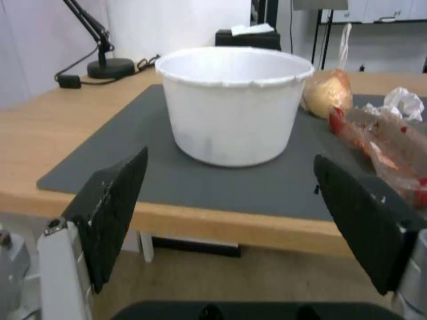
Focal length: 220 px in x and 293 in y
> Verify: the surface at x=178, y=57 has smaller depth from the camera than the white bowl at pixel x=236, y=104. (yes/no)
no
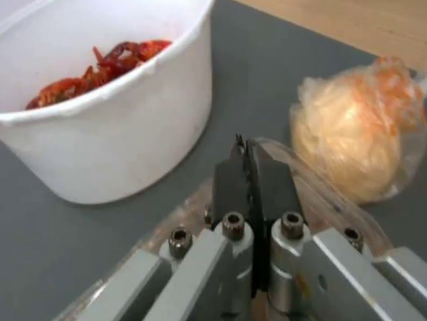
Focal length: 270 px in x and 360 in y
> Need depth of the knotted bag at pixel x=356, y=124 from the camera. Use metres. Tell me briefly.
Looks like 0.169m.
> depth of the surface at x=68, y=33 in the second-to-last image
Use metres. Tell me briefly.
0.868m or so.
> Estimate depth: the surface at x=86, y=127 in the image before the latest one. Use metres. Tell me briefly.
0.404m, roughly.
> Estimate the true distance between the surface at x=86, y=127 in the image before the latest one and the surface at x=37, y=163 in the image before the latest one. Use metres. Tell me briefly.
Around 0.103m.
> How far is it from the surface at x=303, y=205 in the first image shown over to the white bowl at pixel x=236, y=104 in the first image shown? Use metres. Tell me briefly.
My estimate is 0.115m.
